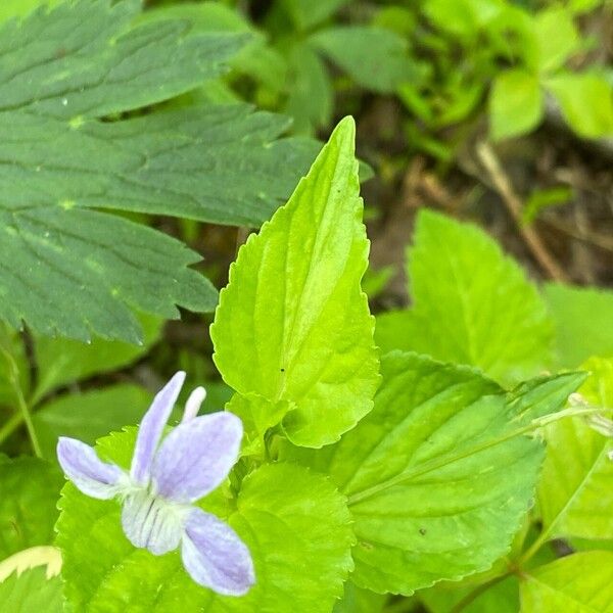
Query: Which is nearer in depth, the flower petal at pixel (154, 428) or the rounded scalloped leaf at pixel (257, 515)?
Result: flower petal
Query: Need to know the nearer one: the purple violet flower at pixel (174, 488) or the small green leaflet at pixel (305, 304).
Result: purple violet flower
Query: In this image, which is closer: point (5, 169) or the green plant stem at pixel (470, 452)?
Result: green plant stem at pixel (470, 452)
